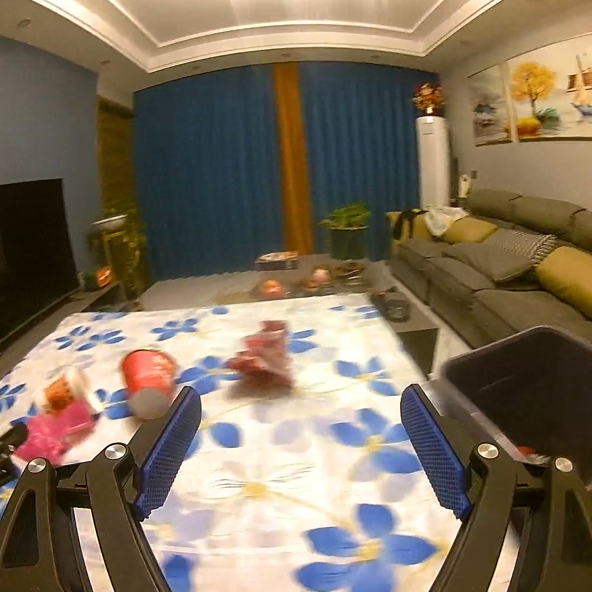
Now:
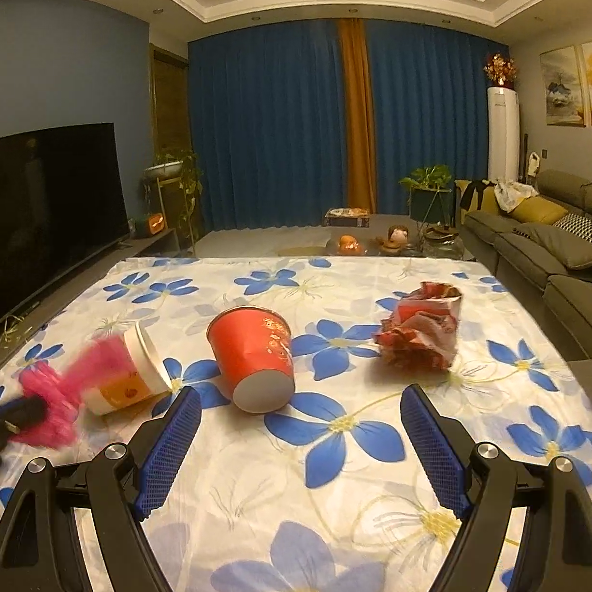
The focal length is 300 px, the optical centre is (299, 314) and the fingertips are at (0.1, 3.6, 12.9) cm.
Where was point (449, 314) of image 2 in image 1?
[278, 342]
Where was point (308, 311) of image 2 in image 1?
[200, 350]
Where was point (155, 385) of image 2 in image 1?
[90, 408]
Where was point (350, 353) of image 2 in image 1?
[220, 378]
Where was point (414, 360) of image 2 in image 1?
[263, 379]
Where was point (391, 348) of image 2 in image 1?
[244, 372]
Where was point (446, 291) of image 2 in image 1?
[275, 326]
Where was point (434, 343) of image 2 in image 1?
[270, 365]
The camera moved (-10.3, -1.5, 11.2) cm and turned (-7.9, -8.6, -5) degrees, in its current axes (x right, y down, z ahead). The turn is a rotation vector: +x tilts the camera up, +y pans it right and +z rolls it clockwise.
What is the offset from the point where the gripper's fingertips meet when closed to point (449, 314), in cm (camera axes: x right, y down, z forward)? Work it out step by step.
Match in image 1: (278, 342)
Lens distortion: too large to triangulate
Estimated depth ≈ 23.7 cm
Right of the camera ≈ 13.1 cm
Down from the camera ≈ 0.0 cm
From the fingertips = (right, down, depth) − fingertips = (13.1, 0.0, 23.7) − (0.1, 3.6, 12.9) = (13.0, -3.6, 10.8) cm
Is that point where the fingertips would close? no
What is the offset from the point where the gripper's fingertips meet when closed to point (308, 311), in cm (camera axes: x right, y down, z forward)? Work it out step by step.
Match in image 1: (200, 350)
Lens distortion: too large to triangulate
Estimated depth ≈ 37.3 cm
Right of the camera = (x − centre x) × depth / focal length = (308 − 299) × 37.3 / 300 = 1.1 cm
Down from the camera = (y − centre y) × depth / focal length = (311 − 314) × 37.3 / 300 = -0.4 cm
From the fingertips = (right, down, depth) − fingertips = (1.1, -0.4, 37.3) − (0.1, 3.6, 12.9) = (1.0, -4.0, 24.4) cm
Is that point where the fingertips would close? no
